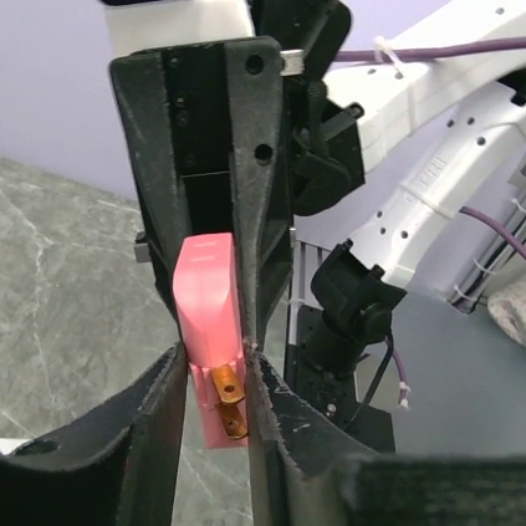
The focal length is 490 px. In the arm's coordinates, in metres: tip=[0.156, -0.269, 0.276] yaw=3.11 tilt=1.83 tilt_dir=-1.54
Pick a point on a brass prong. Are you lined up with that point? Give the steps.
Brass prong: pixel (226, 382)
Going straight down, the gripper lands at: (215, 359)
Error right in the image ≈ 0.003 m
Error up in the image ≈ -0.010 m
Image right, in the arm's axes = (cos(yaw), sin(yaw)) = (cos(3.11), sin(3.11)) = (-1.000, 0.032)
Image up, in the arm's axes = (-sin(yaw), cos(yaw)) = (-0.032, -1.000)
Move = error right * image right + error up * image up = 0.003 * (-1.000, 0.032) + (-0.010) * (-0.032, -1.000) = (-0.003, 0.010) m
Goal = tip + move = (0.156, -0.269) + (-0.003, 0.010) = (0.153, -0.259) m
Distance to move = sqrt((-0.003)^2 + 0.010^2) = 0.010 m
Lined up (within 0.02 m)? 0.010 < 0.02, so yes
